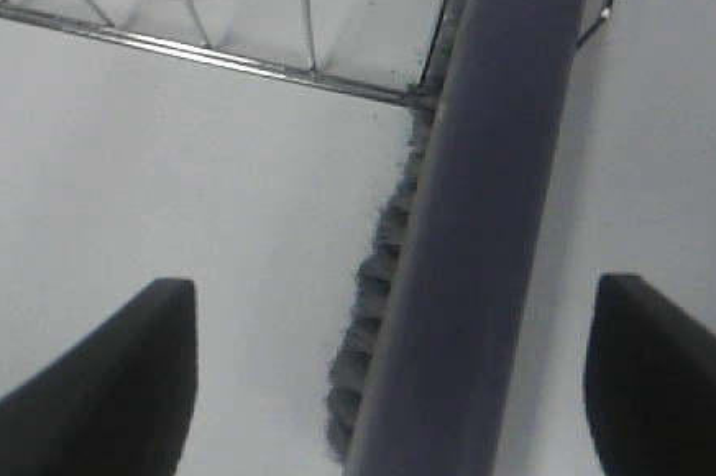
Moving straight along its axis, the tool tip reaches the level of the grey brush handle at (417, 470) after 4.6 centimetres.
